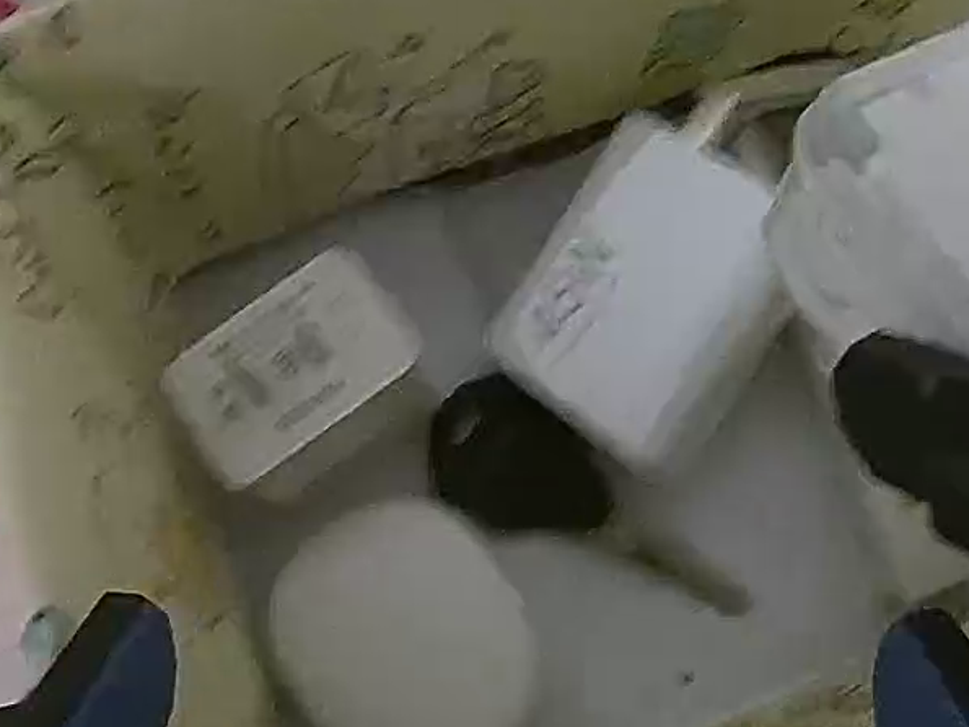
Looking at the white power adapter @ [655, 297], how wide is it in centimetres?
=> 4.6cm.
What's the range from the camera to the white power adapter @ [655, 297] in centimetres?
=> 18.3cm.
